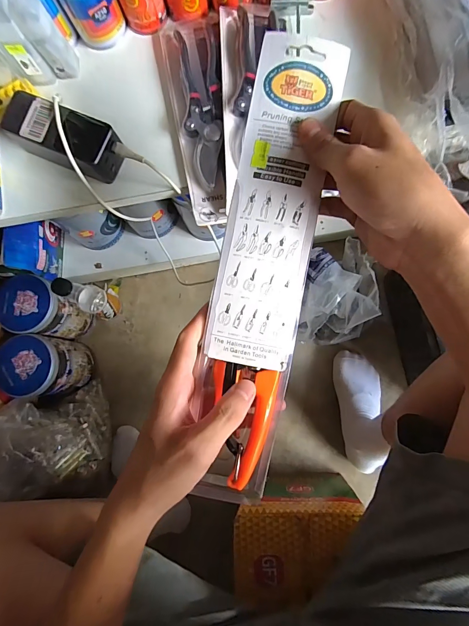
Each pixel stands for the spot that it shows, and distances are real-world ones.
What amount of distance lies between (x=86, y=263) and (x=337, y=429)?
65.1cm

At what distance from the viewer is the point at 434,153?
1.273 feet

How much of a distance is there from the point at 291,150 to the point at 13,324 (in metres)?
0.615

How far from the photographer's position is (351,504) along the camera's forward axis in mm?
501

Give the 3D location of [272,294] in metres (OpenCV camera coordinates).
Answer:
(0.030, -0.014, 0.255)

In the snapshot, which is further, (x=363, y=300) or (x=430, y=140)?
(x=363, y=300)

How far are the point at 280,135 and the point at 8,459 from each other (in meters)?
0.628

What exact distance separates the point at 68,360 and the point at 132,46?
0.532 m

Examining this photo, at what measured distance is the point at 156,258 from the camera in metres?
0.731

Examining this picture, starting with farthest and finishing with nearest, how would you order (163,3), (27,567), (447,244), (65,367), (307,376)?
(307,376), (65,367), (163,3), (27,567), (447,244)

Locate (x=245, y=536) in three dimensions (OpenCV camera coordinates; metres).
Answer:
(0.017, 0.334, 0.481)

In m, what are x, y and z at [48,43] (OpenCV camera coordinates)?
(-0.221, -0.321, 0.403)

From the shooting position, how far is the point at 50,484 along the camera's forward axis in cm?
59.2

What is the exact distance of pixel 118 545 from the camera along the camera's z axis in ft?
0.731

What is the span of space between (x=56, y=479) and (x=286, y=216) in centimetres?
63.1

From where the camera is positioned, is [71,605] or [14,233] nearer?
[71,605]

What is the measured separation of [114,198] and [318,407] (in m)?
0.551

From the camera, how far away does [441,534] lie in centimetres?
29.6

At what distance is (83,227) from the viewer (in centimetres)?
64.3

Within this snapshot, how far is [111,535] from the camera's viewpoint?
0.221 m

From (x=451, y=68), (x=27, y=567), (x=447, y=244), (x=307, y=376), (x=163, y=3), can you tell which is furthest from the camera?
(x=307, y=376)

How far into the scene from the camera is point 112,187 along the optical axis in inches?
17.00
